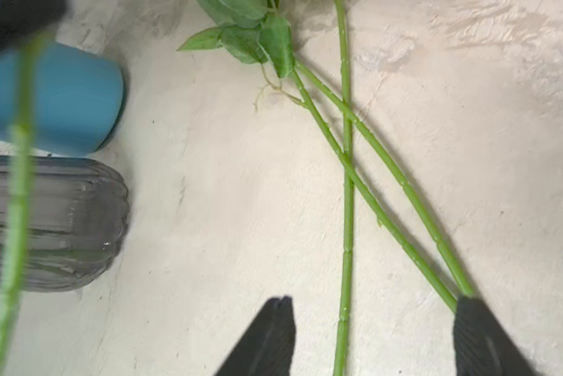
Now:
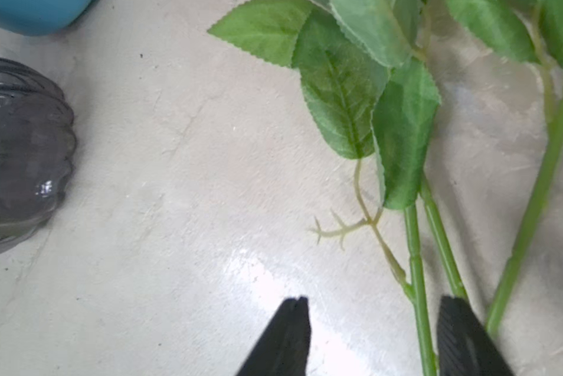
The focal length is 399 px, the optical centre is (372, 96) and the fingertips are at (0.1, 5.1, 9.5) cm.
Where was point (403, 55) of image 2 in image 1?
[262, 10]
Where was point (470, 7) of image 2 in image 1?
out of view
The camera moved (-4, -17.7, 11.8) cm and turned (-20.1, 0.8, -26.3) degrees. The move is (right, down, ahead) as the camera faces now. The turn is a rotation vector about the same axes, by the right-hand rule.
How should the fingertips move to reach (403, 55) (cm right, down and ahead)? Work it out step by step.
Same point in image 1: (262, 10)
Lens distortion: small
With the camera's turn undone = (262, 10) rotated by (20.1, -0.8, 26.3) degrees = (330, -204)
Shift in y = -204 - 55 = -259 px
Pixels from centre = -204 - 96 = -300 px
Depth = (focal length * move down - pixels from centre * move ahead) / shift = (399 * (-17.7) - (-300) * 11.8) / (-259) = (-7062.3 - (-3540)) / (-259) = -3522.3 / (-259) = 13.6 cm
Right of the camera = (x - centre x) * depth / focal length = (403 - 372) * 13.6 / 399 = 1.1 cm
Down from the camera = (y - centre y) * depth / focal length = (55 - 96) * 13.6 / 399 = -1.4 cm
From the fingertips = (right, down, depth) - fingertips = (1.1, -1.4, 13.6) - (0.1, 5.1, 9.5) = (1.0, -6.5, 4.1) cm
Would closing now pinch that exact spot? no
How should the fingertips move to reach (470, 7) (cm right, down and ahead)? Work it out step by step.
Same point in image 1: out of view, so can't triangulate
Depth ≈ 13.9 cm
Right of the camera ≈ 3.4 cm
Down from the camera ≈ -2.9 cm
From the fingertips = (right, down, depth) - fingertips = (3.4, -2.9, 13.9) - (0.1, 5.1, 9.5) = (3.3, -8.0, 4.4) cm
Would closing now pinch that exact spot? no
